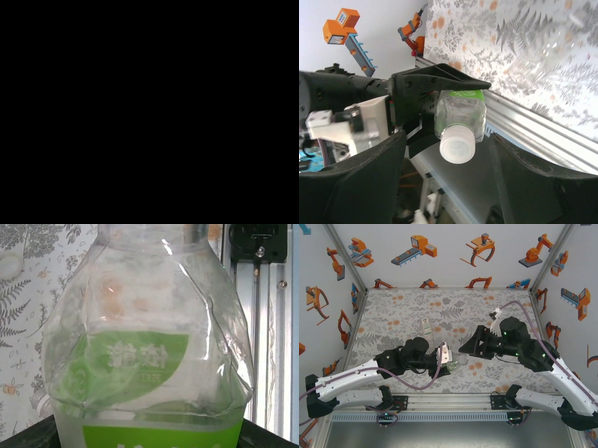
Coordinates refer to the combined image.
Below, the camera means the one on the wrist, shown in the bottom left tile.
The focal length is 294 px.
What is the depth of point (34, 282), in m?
0.405
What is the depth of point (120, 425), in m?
0.071
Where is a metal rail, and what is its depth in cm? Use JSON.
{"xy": [268, 331], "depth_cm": 36.5}
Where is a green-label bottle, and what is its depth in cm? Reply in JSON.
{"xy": [156, 405], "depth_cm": 6.9}
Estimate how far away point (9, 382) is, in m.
0.380
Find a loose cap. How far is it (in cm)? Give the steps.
Pixel: (7, 263)
Endpoints: (2, 280), (12, 251)
Apparent size = sqrt((12 - 2)**2 + (280 - 251)**2) = 31 px
Physical size ~ 4.5 cm
Distance = focal length * physical size / apparent size = 294 * 4.5 / 31 = 42.7 cm
